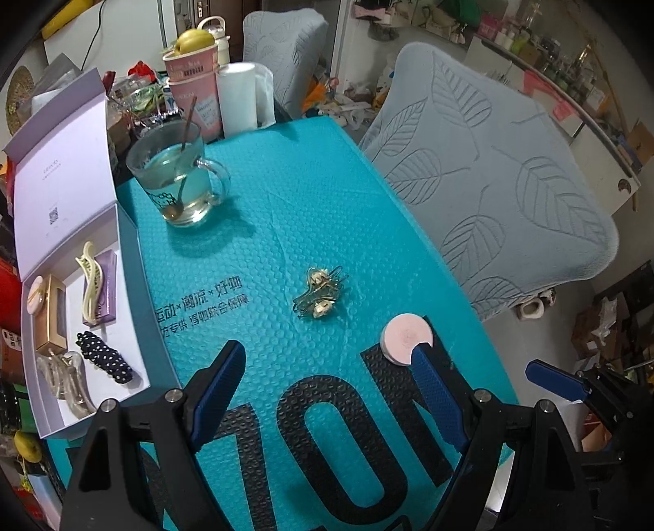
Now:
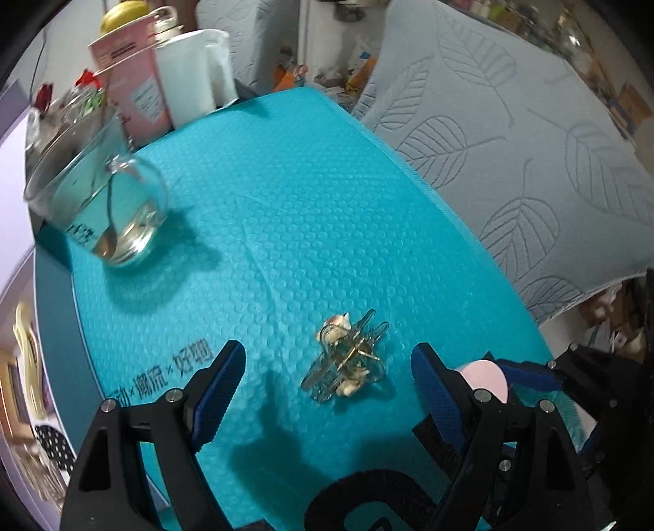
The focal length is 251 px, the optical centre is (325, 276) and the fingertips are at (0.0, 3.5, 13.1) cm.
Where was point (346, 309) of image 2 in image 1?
[328, 269]
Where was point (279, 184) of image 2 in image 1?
[298, 190]
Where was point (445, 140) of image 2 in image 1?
[426, 168]
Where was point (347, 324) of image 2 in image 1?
[325, 274]
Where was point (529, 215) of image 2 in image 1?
[481, 229]
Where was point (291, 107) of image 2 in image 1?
[313, 134]
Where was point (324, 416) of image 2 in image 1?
[305, 329]
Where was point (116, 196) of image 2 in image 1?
[188, 182]
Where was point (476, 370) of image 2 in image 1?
[408, 320]
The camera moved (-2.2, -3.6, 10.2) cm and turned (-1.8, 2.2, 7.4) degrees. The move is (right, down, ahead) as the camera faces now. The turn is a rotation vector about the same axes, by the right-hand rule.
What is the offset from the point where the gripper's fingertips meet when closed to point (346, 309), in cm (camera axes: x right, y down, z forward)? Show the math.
Same point in image 1: (328, 269)
Lens distortion: small
With the camera's turn undone = (328, 269) rotated by (1.8, -2.2, -7.4) degrees = (317, 261)
Shift in y = 261 - 309 = -48 px
Pixels from centre = 261 - 276 = -15 px
Depth = (focal length × move down - pixels from centre × move ahead) / shift = (251 × (-3.6) - (-15) × 10.2) / (-48) = (-903.6 - (-153)) / (-48) = -750.6 / (-48) = 15.6 cm
Right of the camera = (x - centre x) × depth / focal length = (346 - 325) × 15.6 / 251 = 1.3 cm
Down from the camera = (y - centre y) × depth / focal length = (309 - 276) × 15.6 / 251 = 2.1 cm
Offset = (right, down, depth) - fingertips = (1.3, 2.1, 15.6) - (0.0, 3.5, 13.1) = (1.3, -1.4, 2.5) cm
Between the fingers? no
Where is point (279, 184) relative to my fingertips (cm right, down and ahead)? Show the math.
Same point in image 1: (298, 190)
Lens distortion: small
With the camera's turn undone = (298, 190) rotated by (1.8, -2.2, -7.4) degrees = (276, 186)
Shift in x = 276 - 279 = -3 px, too small to triangulate
Depth ≈ 19.8 cm
Right of the camera ≈ -3.8 cm
Down from the camera ≈ -7.7 cm
Offset = (right, down, depth) - fingertips = (-3.8, -7.7, 19.8) - (0.0, 3.5, 13.1) = (-3.8, -11.2, 6.7) cm
Between the fingers? no
